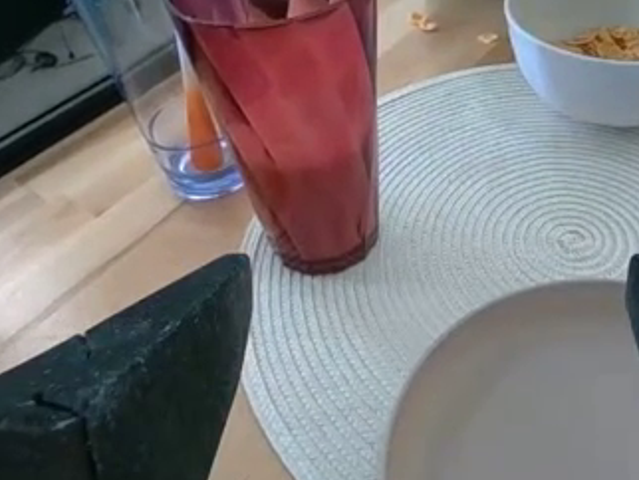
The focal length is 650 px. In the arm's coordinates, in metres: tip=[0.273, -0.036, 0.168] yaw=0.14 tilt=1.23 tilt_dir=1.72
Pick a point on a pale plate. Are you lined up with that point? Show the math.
Pale plate: pixel (536, 403)
Spot straight below the gripper: below the picture
Offset right in the picture ≈ 0.050 m
Offset up in the picture ≈ 0.073 m
Picture right, in the arm's axes = (cos(yaw), sin(yaw)) = (cos(0.14), sin(0.14)) = (0.990, 0.140)
Picture up, in the arm's axes = (-sin(yaw), cos(yaw)) = (-0.140, 0.990)
Move = offset right · picture right + offset up · picture up = 0.050 · (0.990, 0.140) + 0.073 · (-0.140, 0.990) = (0.039, 0.079) m
Goal = tip + move = (0.273, -0.036) + (0.039, 0.079) = (0.312, 0.043) m
Distance to move = √(0.039² + 0.079²) = 0.088 m
Lined up (within 0.02 m)? 0.088 ≥ 0.02, so no
